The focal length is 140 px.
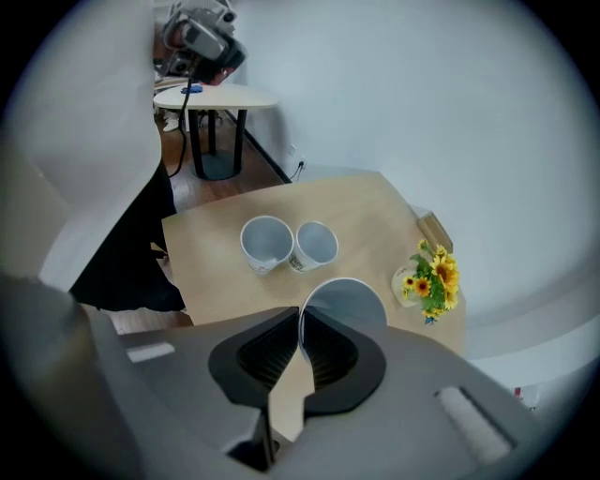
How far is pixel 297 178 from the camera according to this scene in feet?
4.393

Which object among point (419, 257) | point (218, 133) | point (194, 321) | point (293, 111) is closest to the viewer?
point (194, 321)

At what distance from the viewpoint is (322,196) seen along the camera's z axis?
0.414 meters

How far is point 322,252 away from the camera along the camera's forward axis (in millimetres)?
248

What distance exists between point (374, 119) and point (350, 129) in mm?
177

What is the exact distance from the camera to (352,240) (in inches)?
14.62

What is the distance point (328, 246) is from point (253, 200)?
0.208 metres

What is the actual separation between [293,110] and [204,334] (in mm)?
1523

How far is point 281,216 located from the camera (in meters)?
0.326

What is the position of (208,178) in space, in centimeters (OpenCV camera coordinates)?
(-92.2, -59.4, 120.0)

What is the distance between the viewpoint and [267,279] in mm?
248

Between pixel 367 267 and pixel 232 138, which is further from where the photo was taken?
pixel 232 138

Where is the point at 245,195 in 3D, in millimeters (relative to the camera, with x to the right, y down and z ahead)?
(-135, -103, 318)

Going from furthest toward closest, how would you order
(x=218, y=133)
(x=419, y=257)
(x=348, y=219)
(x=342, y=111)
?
(x=218, y=133), (x=342, y=111), (x=348, y=219), (x=419, y=257)

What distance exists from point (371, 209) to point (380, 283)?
10.84 inches

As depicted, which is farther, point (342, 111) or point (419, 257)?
point (342, 111)

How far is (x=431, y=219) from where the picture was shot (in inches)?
21.45

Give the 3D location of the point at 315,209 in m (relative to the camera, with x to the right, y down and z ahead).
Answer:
(0.038, -0.078, 0.376)

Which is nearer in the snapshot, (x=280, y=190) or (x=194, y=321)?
(x=194, y=321)

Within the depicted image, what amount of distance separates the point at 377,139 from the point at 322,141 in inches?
17.35

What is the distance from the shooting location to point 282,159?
1.397 meters

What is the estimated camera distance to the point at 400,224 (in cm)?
52.5

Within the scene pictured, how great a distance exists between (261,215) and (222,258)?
125 mm
